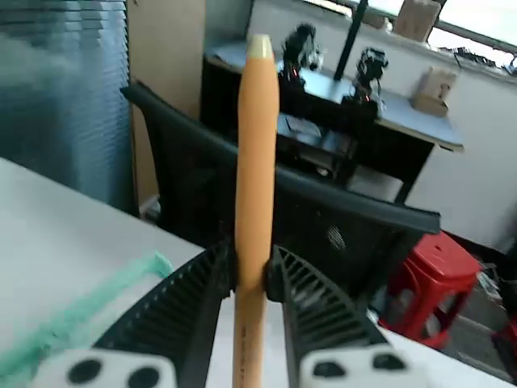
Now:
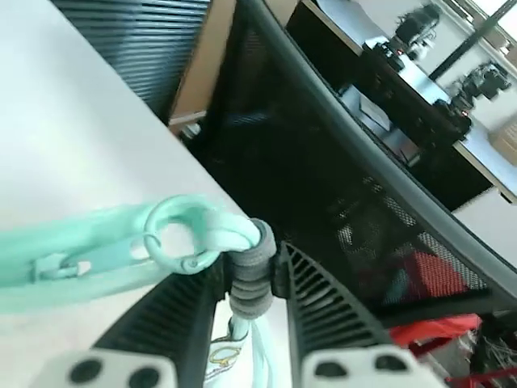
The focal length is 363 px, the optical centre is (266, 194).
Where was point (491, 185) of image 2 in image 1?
[431, 143]
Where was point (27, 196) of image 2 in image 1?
[44, 304]
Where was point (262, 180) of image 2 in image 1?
[222, 222]
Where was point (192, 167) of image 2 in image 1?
[160, 235]
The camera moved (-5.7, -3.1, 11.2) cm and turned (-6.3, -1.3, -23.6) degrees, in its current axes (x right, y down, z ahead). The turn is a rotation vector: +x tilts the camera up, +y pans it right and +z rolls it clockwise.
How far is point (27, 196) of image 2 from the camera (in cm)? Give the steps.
Match in image 1: (44, 304)
Lens distortion: small
Without the rotation = (44, 304) rotated by (6.3, 1.3, 23.6) degrees = (41, 169)
Parallax in y = 169 - 196 = -27 px
Pixels from centre = 169 - 194 = -25 px
Depth = (focal length * move down - pixels from centre * move ahead) / parallax = (363 * (-3.1) - (-25) * 11.2) / (-27) = (-1125.3 - (-280)) / (-27) = -845.3 / (-27) = 31.3 cm
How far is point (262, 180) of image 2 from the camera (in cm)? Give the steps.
Match in image 1: (222, 222)
Lens distortion: small
Without the rotation = (222, 222) rotated by (6.3, 1.3, 23.6) degrees = (231, 165)
Parallax in x = 231 - 262 = -31 px
Pixels from centre = 231 - 266 = -35 px
Depth = (focal length * move right - pixels from centre * move ahead) / parallax = (363 * (-5.7) - (-35) * 11.2) / (-31) = (-2069.1 - (-392)) / (-31) = -1677.1 / (-31) = 54.1 cm
